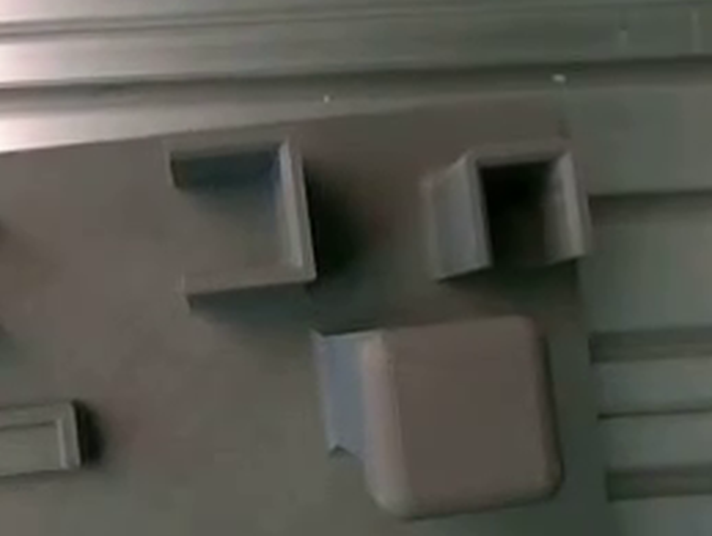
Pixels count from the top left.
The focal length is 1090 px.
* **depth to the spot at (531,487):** 6.6 in
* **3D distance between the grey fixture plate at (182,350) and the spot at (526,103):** 4.7 in
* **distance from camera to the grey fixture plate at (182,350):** 11.7 in
